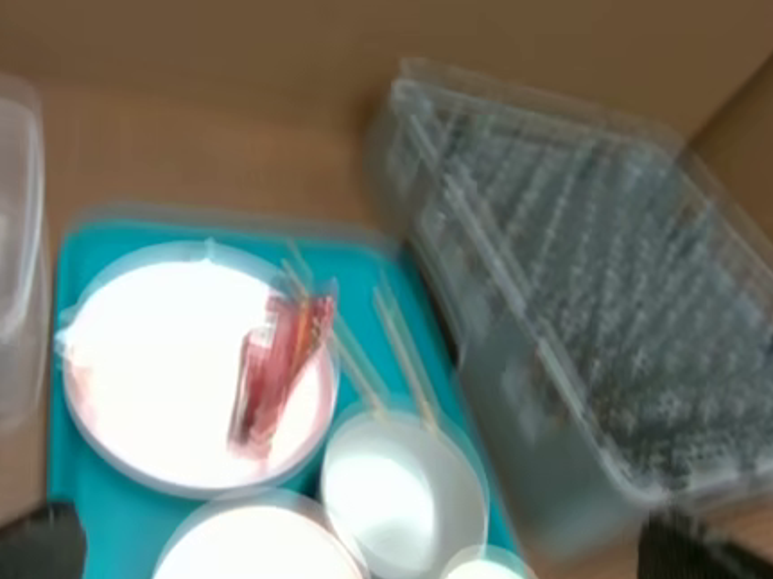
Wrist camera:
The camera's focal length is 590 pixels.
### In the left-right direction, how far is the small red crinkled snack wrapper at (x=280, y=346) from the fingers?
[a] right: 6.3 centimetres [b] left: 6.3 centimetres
[b] left: 6.3 centimetres

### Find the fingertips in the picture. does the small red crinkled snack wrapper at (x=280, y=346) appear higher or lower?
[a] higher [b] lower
[a] higher

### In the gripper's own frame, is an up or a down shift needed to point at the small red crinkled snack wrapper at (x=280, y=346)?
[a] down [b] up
[a] down

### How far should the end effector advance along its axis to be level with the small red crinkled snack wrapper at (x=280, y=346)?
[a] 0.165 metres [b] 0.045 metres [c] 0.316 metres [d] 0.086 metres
[c] 0.316 metres

